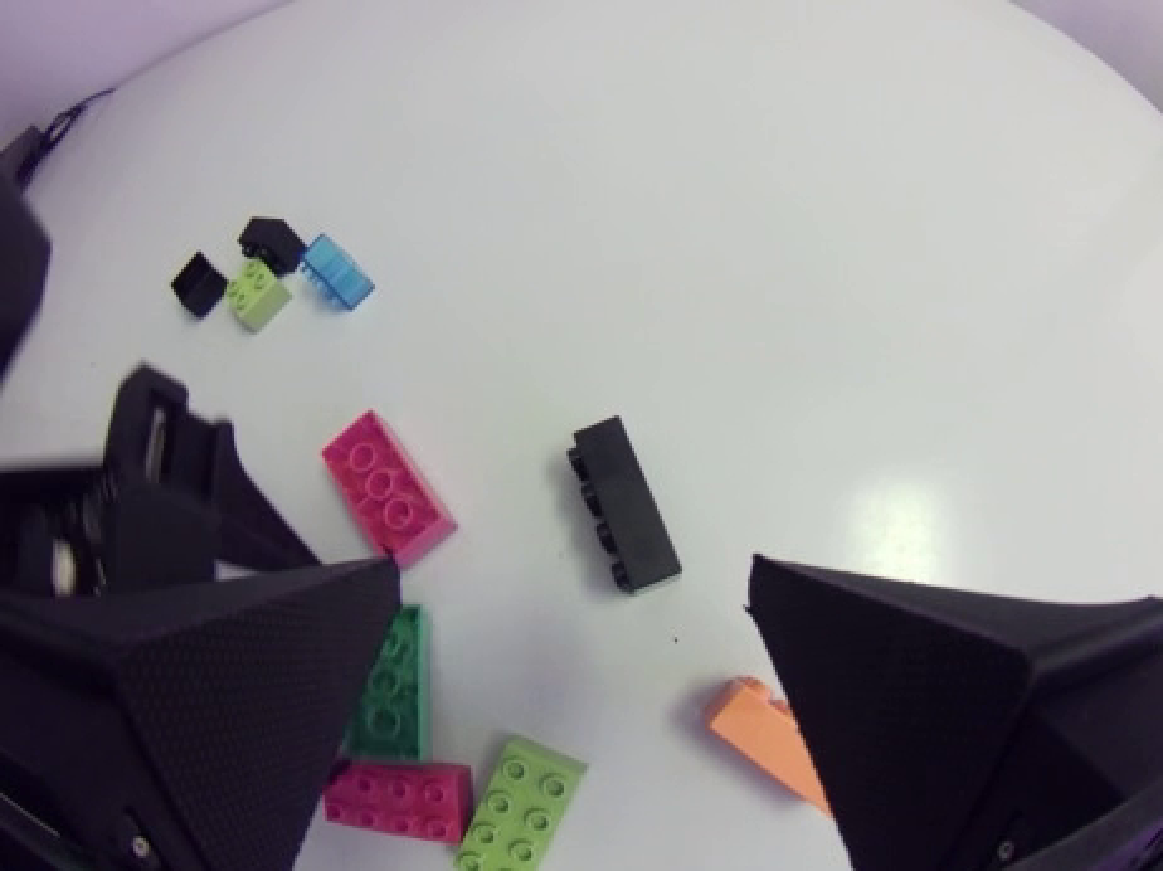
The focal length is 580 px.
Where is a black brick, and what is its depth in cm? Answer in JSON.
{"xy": [628, 507], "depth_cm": 20.3}
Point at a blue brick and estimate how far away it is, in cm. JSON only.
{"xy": [341, 270], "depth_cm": 27.2}
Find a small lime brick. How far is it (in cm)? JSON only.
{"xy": [255, 300], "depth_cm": 28.6}
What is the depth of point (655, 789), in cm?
19.2
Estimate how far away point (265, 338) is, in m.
0.296
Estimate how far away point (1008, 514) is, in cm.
20.5
